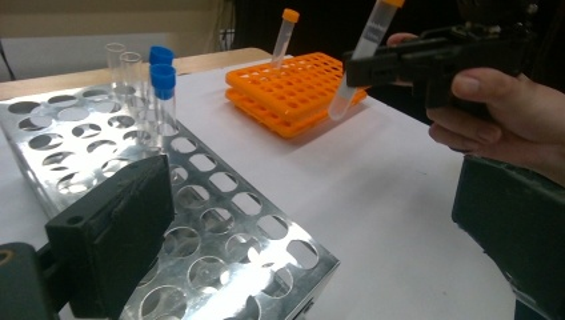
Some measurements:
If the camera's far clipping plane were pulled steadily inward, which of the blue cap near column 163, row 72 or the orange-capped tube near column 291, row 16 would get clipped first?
the orange-capped tube
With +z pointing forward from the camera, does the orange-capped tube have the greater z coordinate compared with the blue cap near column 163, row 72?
yes
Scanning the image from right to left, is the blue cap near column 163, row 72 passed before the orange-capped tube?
no
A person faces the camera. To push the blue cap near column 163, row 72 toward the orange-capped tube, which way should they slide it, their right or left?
left
